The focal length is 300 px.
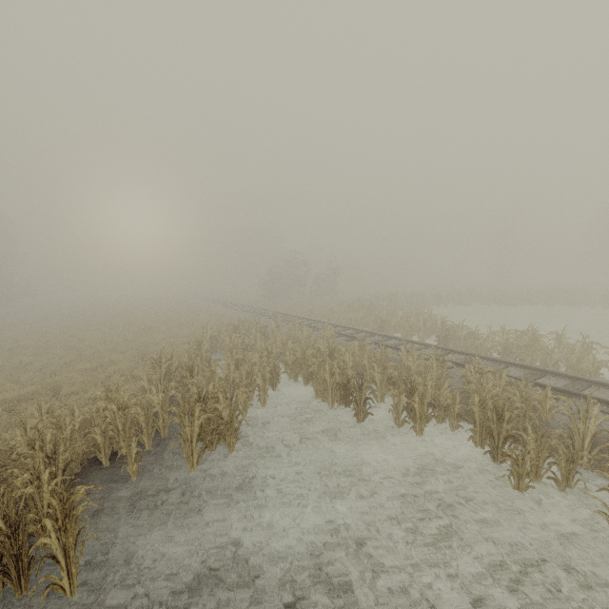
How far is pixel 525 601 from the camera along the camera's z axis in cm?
456

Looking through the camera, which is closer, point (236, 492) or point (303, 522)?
point (303, 522)

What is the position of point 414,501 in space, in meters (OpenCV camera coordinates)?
(2.36, 4.24, 6.53)

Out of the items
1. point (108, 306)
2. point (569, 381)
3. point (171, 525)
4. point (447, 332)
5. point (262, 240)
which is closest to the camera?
point (171, 525)

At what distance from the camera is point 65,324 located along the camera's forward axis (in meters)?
30.0

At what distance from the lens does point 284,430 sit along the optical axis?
951cm

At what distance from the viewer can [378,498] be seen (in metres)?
6.66

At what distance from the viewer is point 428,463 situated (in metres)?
7.78

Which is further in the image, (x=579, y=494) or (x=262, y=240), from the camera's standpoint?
(x=262, y=240)

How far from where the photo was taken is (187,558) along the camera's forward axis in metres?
5.37

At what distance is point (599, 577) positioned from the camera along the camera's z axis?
490 cm

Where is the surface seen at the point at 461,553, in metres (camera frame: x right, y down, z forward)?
(2.77, 4.37, 5.35)

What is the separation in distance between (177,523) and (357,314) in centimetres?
1899

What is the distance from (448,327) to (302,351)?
921cm

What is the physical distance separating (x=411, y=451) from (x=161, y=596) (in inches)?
248

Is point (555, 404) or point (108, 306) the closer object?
point (555, 404)

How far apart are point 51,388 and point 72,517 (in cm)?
1040

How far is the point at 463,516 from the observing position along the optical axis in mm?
6137

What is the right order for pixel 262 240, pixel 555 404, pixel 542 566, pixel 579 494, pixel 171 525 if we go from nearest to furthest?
pixel 542 566
pixel 171 525
pixel 579 494
pixel 555 404
pixel 262 240

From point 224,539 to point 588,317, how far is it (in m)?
34.4

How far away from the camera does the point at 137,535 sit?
5.85m

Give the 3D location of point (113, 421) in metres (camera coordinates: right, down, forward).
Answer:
(-5.10, 3.12, 8.14)
